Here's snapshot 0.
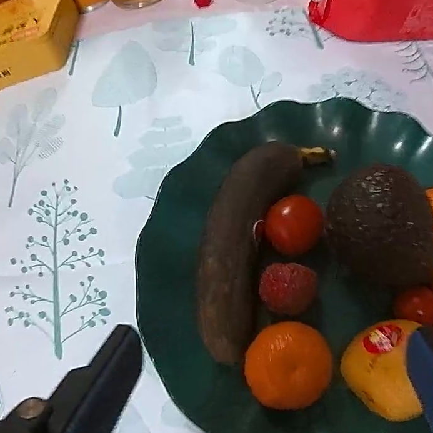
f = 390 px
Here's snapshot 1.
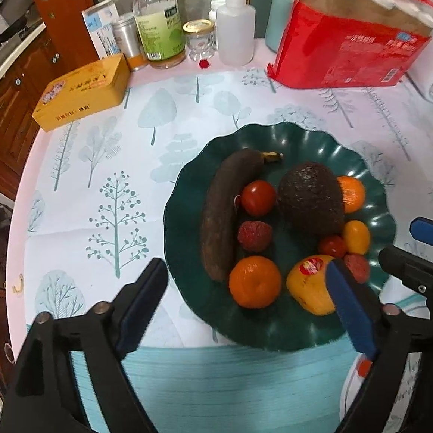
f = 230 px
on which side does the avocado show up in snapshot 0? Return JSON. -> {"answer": "right"}
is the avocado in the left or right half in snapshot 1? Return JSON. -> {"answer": "right"}
